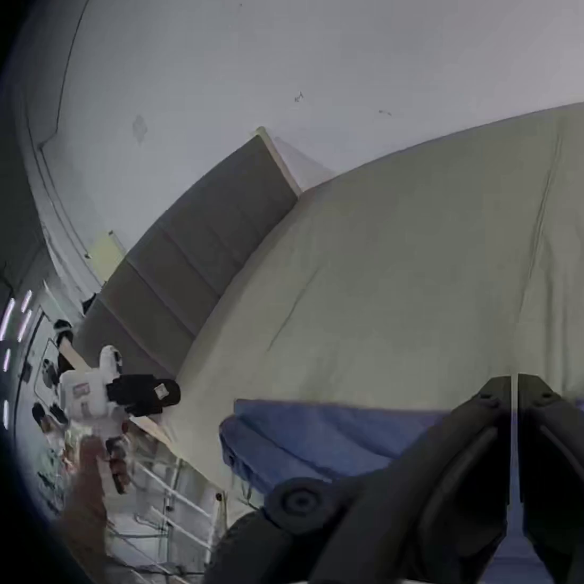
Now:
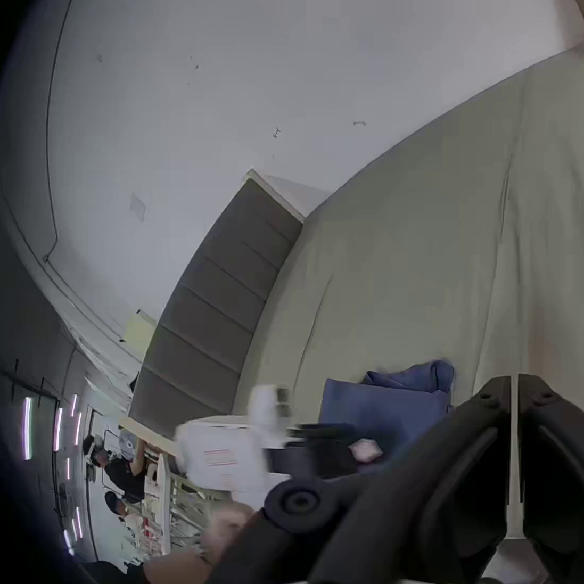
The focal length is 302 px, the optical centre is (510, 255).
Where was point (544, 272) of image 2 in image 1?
[577, 327]
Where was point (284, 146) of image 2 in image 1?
[302, 112]
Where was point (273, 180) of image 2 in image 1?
[280, 143]
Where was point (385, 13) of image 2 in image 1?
[446, 8]
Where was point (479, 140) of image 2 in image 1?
[513, 165]
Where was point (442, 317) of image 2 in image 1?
[450, 349]
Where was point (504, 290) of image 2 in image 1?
[529, 336]
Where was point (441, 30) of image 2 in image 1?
[496, 43]
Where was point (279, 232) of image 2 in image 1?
[272, 199]
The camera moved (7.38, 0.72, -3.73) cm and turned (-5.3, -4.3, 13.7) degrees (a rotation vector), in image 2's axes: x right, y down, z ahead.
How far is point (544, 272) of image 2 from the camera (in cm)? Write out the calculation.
Same point in image 1: (577, 327)
Lens distortion: small
Corrected for the turn = (577, 327) rotated by (5.3, 4.3, -13.7) degrees = (612, 279)
Parallax in x = 612 − 544 = 68 px
Pixels from centre = 612 − 510 = 102 px
Depth = (focal length × move right − pixels from centre × move ahead) ÷ parallax = (302 × 7.38 − 102 × (-3.73)) ÷ 68 = (2228.76 − (-380.46)) ÷ 68 = 2609.22 ÷ 68 = 38.4 cm
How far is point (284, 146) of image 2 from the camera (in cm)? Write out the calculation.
Same point in image 1: (302, 112)
Lens distortion: too large to triangulate
Depth ≈ 101.6 cm
